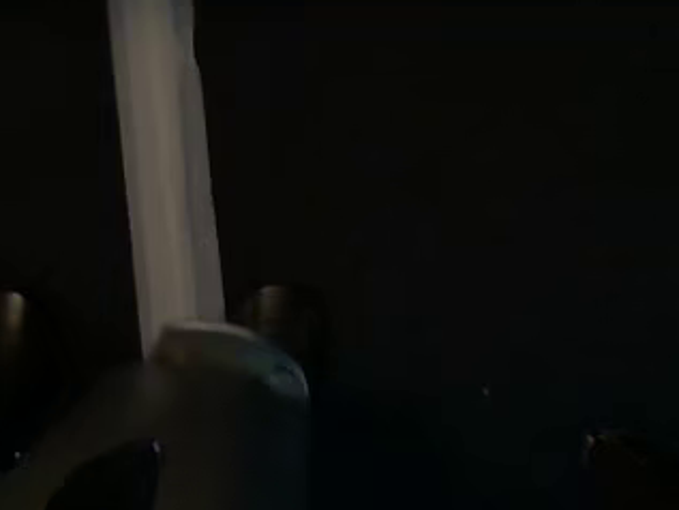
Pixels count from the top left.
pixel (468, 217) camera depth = 59.0 centimetres
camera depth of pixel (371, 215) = 59.1 centimetres
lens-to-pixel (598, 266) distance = 59.0 centimetres
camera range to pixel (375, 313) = 59.5 centimetres
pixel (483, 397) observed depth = 59.6 centimetres
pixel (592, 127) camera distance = 58.3 centimetres
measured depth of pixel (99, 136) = 59.3 centimetres
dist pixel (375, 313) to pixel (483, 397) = 9.6 centimetres
